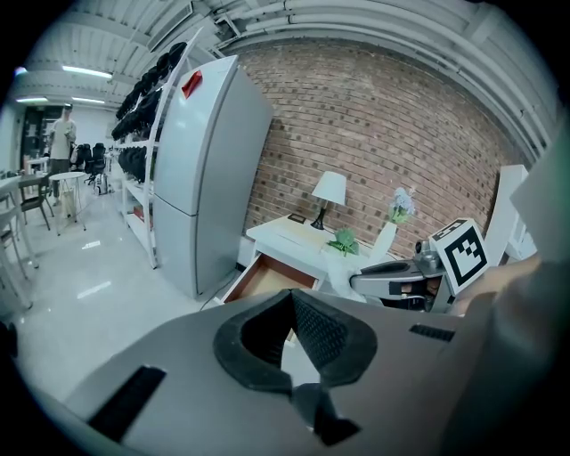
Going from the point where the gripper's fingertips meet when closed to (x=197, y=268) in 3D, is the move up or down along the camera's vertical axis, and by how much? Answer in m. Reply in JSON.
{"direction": "down", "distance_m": 0.228}

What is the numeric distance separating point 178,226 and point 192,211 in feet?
0.541

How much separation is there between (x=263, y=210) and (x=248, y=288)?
0.712 m

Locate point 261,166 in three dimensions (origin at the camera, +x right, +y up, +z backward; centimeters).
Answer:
(-21.3, 50.6, -107.3)

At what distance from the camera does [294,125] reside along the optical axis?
3.007ft

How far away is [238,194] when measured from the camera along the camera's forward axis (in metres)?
0.933

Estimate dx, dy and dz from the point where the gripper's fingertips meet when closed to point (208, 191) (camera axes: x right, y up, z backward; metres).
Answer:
(-0.434, 0.240, -0.557)

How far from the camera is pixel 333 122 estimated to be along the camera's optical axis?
0.826 m

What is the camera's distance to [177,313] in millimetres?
669

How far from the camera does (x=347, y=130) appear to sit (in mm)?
810

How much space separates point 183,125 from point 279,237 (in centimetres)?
78.7

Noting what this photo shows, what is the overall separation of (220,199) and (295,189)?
1.811 feet

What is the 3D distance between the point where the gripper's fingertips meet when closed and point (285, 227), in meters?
0.466

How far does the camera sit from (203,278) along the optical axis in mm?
860

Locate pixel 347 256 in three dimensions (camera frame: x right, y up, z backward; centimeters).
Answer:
(27.8, -14.2, -57.3)

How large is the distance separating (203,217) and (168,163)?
39.5 centimetres

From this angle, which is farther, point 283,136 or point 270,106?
point 283,136

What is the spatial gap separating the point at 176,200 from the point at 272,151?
31.04 inches

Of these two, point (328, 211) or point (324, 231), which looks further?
point (328, 211)

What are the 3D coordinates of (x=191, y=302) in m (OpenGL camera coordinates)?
(-0.701, -0.568, -0.797)

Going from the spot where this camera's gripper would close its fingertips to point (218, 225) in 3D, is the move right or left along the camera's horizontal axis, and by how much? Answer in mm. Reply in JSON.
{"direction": "left", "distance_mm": 467}

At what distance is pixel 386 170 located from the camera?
2.584 ft

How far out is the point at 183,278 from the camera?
2.532 ft

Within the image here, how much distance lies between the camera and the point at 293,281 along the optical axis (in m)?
0.643

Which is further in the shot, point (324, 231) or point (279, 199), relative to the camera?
point (279, 199)
